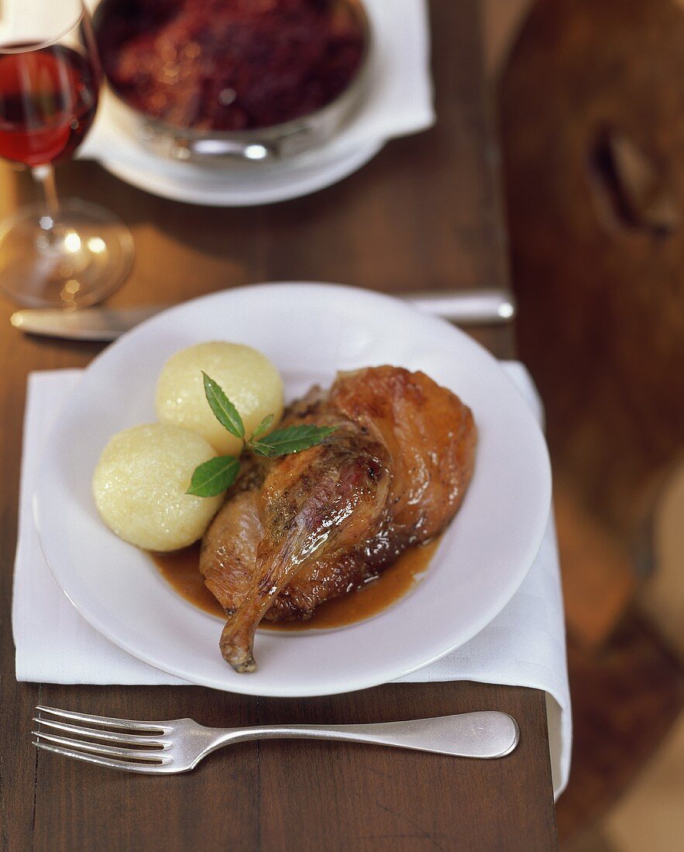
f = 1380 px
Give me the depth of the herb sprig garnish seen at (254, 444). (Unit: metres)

Approximately 0.613 metres.

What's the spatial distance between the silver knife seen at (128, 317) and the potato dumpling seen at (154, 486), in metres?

Looks like 0.158 metres.

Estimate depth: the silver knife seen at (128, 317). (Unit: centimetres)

Somewhere near 73.9 centimetres.

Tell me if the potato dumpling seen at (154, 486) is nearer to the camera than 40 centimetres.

no

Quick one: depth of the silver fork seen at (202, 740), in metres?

Depth: 0.584 metres.

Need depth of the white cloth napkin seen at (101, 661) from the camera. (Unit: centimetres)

About 60.3 centimetres.

